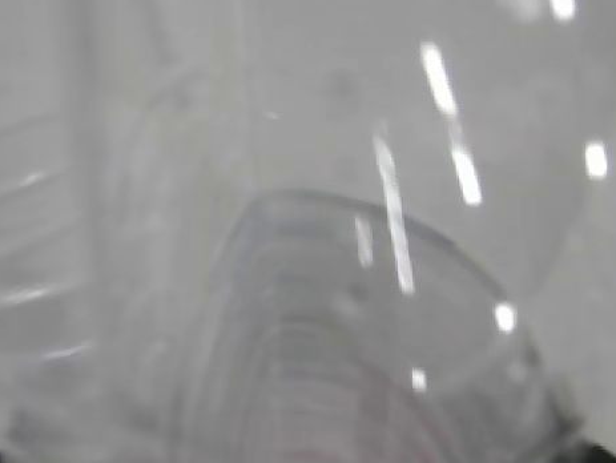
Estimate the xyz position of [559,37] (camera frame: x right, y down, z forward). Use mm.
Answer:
(148, -114, 391)

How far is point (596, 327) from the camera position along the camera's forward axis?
34.8cm

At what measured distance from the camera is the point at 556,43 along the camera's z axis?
39.0cm

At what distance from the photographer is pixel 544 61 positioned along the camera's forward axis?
0.39 meters

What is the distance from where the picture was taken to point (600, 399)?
34.1 cm

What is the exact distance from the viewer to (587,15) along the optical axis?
1.281ft

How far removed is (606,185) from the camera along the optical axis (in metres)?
0.36

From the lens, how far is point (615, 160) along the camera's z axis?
365 millimetres

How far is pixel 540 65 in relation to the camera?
38.7 cm

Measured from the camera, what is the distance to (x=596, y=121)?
37.4 centimetres
